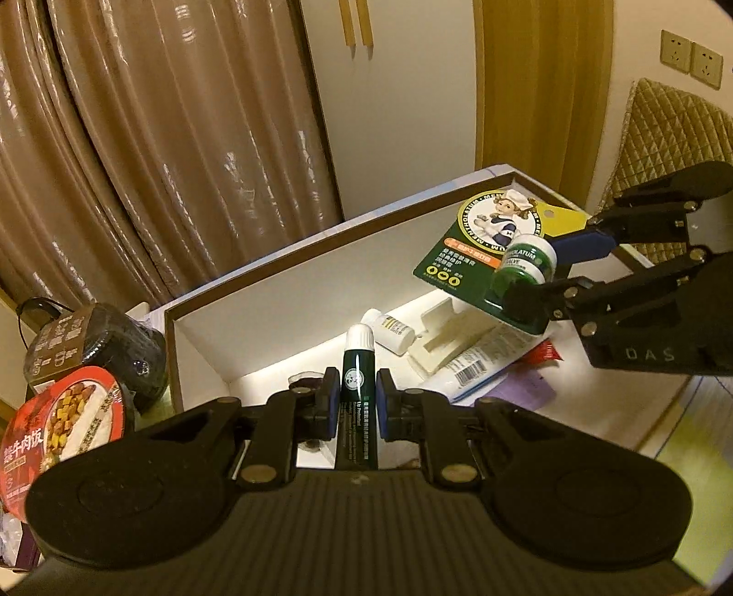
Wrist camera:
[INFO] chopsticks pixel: No chopsticks visible.
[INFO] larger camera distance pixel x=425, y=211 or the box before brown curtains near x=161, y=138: The box before brown curtains near x=161, y=138.
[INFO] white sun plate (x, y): Not in view.
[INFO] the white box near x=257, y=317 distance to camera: 10.6 inches.
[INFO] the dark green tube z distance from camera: 5.4 inches.
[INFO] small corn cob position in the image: Small corn cob not found.
